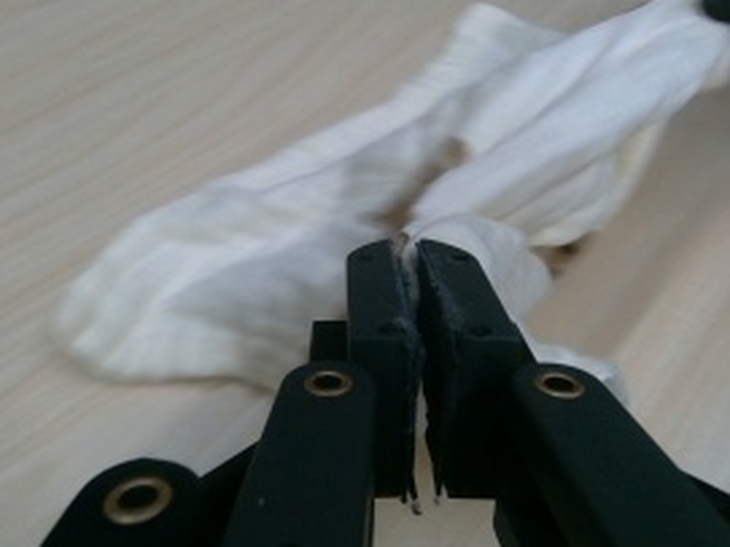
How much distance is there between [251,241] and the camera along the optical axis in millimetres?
200

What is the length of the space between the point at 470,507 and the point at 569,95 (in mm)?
127

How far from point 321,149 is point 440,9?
136mm

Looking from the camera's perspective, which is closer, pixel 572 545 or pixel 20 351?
pixel 572 545

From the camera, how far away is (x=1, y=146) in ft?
0.81

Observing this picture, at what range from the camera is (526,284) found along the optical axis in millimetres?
166

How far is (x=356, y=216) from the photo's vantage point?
201 millimetres

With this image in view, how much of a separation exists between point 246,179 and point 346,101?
0.07 meters

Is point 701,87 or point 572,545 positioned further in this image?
point 701,87

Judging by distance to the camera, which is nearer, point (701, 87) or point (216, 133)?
point (701, 87)

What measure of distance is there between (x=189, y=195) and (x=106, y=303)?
0.05m

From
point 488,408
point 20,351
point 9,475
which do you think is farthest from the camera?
point 20,351

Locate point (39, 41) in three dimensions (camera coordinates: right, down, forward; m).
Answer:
(-0.167, -0.118, 0.290)

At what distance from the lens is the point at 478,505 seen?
17.6 centimetres

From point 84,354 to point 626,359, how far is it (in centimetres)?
18.3

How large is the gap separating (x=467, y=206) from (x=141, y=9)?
25.4 centimetres

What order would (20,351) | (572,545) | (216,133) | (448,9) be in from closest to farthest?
(572,545)
(20,351)
(216,133)
(448,9)

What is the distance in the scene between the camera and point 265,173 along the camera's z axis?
9.34 inches

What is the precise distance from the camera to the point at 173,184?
239 mm

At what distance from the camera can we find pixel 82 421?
182 mm

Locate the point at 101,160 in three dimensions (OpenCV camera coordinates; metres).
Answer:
(-0.113, -0.048, 0.245)

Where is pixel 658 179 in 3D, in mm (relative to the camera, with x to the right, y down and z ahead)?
(129, -42, 258)

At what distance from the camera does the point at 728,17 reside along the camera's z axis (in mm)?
202
